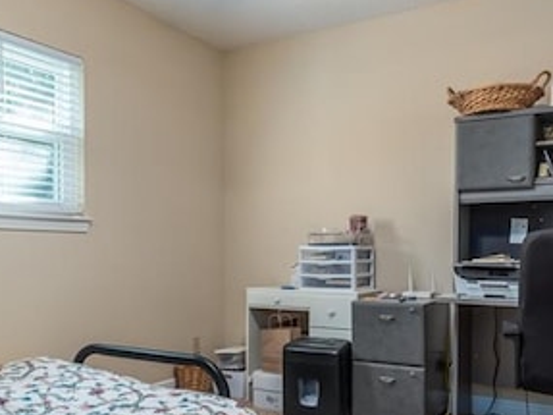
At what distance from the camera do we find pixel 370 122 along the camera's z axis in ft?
13.1

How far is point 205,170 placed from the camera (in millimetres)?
4339

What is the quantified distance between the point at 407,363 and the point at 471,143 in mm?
1221

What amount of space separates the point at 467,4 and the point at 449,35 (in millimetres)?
188

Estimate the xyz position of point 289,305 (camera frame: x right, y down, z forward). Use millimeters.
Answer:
(77, 607, 3633)

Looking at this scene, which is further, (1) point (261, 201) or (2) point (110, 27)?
(1) point (261, 201)

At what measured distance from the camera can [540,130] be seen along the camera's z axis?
11.0 feet

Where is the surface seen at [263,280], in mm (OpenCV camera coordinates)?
(-104, 538, 4308)

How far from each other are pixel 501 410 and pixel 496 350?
0.35 m

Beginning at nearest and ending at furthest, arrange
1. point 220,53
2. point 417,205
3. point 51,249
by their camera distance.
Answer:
point 51,249 < point 417,205 < point 220,53

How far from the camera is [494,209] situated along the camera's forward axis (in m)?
3.57

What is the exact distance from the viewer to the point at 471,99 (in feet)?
10.9

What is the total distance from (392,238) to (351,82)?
1.07 m

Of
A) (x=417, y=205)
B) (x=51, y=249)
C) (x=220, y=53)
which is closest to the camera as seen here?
(x=51, y=249)

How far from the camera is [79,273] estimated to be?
326cm

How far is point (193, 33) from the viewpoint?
4254 mm

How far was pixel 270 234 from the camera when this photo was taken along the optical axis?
431cm

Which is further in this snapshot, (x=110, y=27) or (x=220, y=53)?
(x=220, y=53)

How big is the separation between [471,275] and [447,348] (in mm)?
554

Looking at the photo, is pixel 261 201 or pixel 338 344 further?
pixel 261 201

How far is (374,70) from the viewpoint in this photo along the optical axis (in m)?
4.02

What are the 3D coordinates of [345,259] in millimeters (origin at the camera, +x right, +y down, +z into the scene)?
(412, 324, 3653)

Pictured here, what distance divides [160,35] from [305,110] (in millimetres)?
1086
